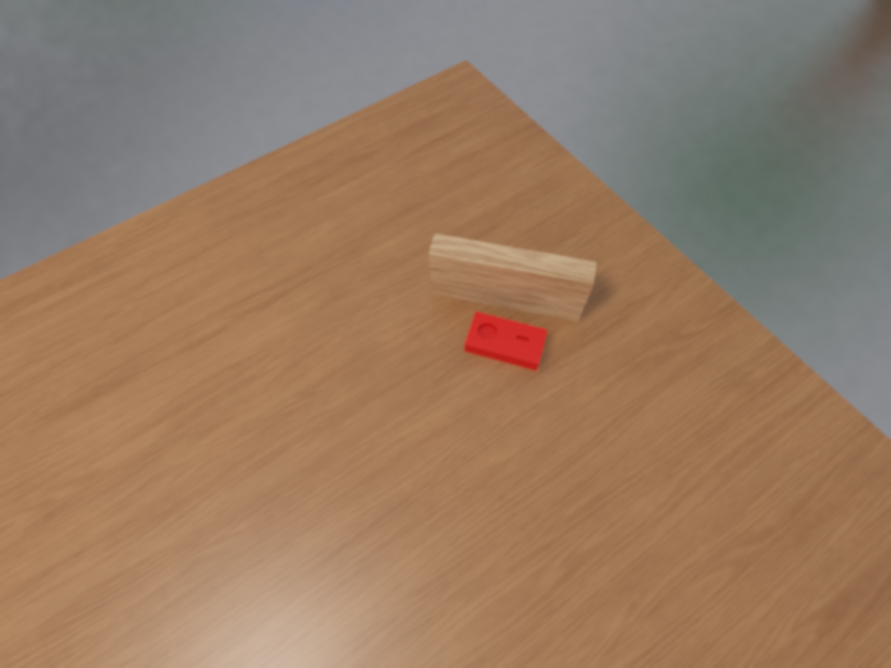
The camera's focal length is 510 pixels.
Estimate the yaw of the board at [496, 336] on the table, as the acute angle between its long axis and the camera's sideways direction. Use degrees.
18
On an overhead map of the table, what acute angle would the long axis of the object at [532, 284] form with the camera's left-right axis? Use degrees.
14
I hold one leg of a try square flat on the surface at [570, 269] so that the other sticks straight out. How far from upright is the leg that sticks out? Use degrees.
0
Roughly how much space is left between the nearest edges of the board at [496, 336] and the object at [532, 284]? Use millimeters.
19
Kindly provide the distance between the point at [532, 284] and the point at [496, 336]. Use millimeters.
59
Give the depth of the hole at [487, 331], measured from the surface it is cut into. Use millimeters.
7
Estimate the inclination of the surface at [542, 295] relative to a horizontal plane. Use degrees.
90
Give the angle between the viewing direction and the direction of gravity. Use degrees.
27
